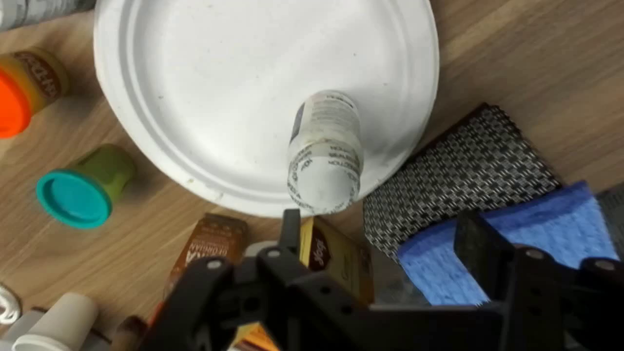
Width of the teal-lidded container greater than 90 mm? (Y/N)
N
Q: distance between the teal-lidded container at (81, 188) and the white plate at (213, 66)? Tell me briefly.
127 mm or so.
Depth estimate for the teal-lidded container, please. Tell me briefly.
It's roughly 252 mm from the lens.
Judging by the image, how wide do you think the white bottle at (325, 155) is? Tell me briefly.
About 41 mm, judging by the image.
